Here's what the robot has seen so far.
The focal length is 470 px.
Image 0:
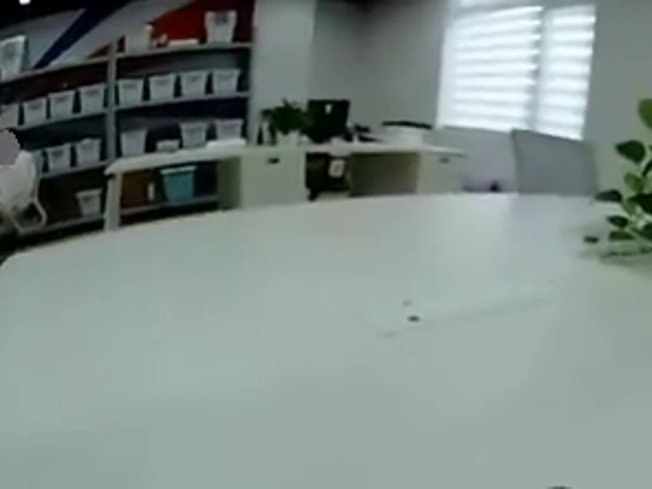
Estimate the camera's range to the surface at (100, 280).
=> about 1.8 ft
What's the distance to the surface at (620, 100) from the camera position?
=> about 7.7 ft
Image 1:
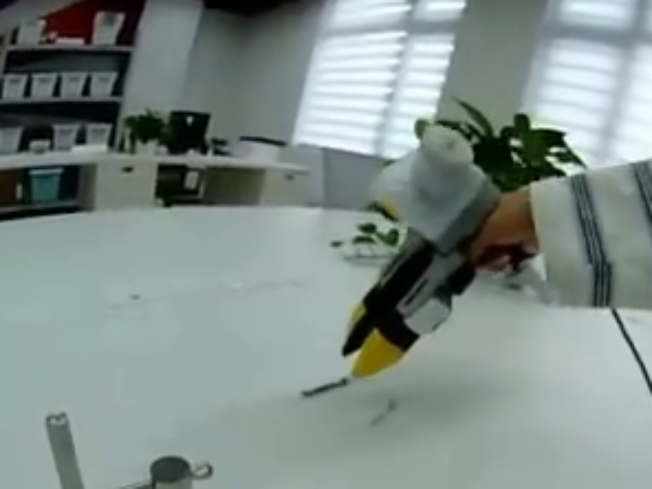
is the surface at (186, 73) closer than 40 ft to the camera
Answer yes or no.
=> yes
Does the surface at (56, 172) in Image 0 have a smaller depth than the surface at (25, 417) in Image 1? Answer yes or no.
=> no
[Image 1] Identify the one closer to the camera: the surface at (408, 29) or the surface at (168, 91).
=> the surface at (408, 29)
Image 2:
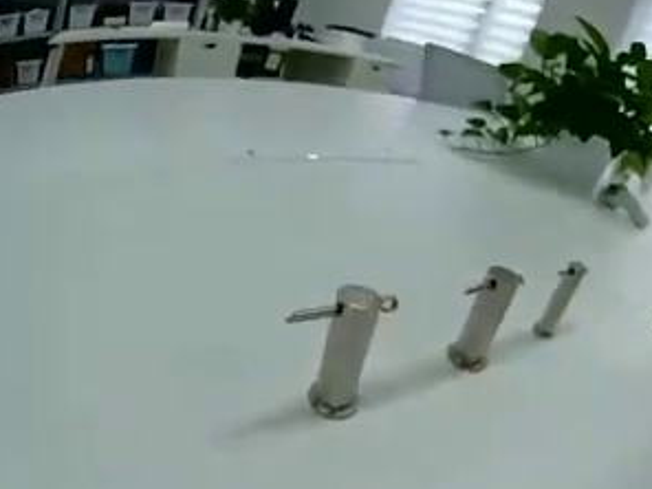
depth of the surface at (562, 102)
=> about 2.6 ft
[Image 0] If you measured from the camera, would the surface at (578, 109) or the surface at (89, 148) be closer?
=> the surface at (578, 109)
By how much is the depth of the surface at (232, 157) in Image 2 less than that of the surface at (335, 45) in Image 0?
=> 15.3 ft
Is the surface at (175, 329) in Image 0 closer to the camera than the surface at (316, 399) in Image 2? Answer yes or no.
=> no
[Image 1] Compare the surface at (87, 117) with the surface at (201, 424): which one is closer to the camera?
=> the surface at (201, 424)
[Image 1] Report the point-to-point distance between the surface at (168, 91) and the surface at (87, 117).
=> about 3.2 ft
